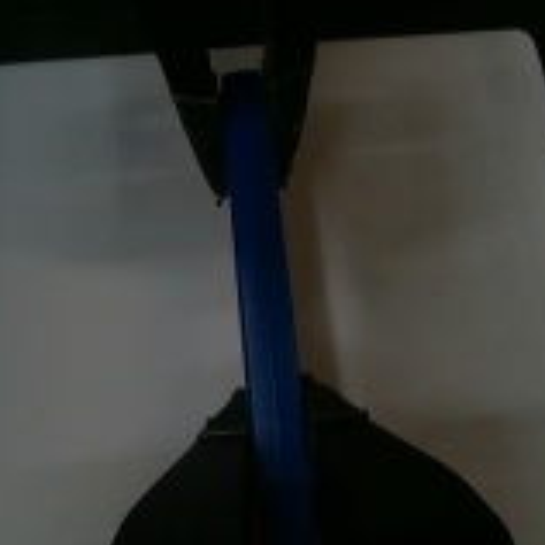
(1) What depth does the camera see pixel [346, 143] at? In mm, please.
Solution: 197 millimeters
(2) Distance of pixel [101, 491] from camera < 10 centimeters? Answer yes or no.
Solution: No
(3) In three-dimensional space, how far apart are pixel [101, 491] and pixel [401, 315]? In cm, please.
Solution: 10.2 centimeters
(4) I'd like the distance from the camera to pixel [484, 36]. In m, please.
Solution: 0.218 meters
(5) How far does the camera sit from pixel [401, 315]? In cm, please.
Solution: 17.7 centimeters
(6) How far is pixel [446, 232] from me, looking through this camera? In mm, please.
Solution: 188 millimeters
